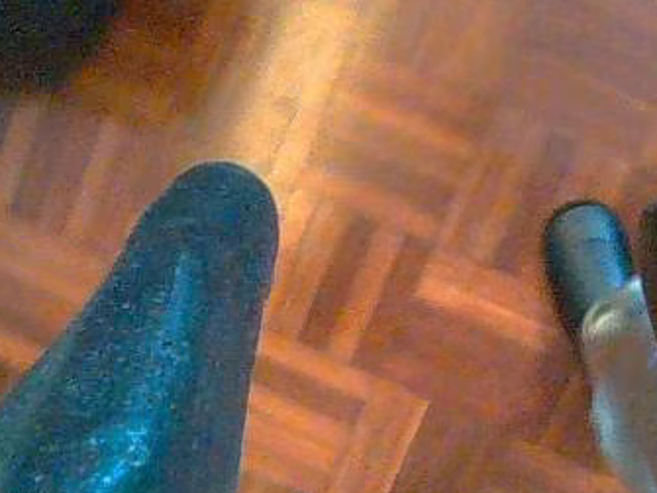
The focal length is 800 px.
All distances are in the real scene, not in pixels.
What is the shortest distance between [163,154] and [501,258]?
316mm

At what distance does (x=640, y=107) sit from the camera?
0.63 metres

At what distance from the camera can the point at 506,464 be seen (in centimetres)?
70.0

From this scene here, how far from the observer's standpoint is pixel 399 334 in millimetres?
703

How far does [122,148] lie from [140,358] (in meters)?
0.69

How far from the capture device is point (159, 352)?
0.07 m

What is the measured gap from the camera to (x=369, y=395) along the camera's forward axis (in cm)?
72.0

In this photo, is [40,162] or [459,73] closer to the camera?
[459,73]

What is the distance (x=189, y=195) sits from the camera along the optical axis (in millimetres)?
90

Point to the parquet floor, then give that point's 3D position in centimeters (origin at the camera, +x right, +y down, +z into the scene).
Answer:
[416,55], at (7.5, -16.1, 65.7)

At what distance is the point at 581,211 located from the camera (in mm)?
642

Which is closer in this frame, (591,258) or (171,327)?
(171,327)

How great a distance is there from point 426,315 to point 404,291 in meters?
0.03

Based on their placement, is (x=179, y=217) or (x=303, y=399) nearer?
(x=179, y=217)

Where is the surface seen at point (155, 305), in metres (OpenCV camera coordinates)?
(-0.015, 0.005, 0.069)

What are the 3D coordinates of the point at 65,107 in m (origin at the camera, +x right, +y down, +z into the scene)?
(-0.238, -0.127, 0.730)

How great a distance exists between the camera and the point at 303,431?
745mm

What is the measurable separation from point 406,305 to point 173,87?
0.929 feet
